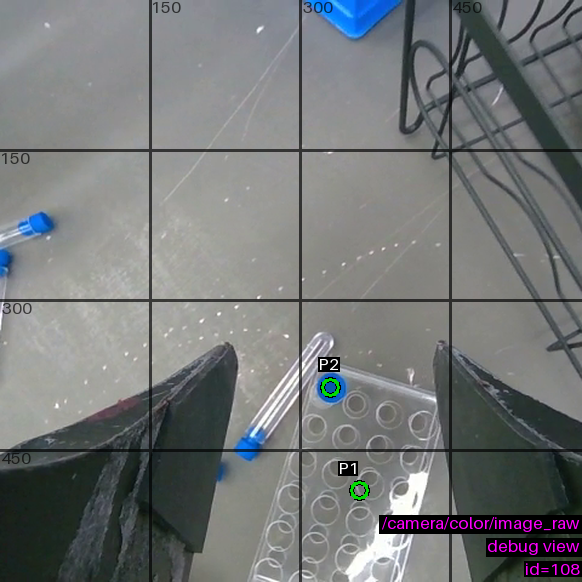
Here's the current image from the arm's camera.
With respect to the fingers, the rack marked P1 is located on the right.
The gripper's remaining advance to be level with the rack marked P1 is 0.4 inches.
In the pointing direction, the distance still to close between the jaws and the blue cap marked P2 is 0.8 inches.
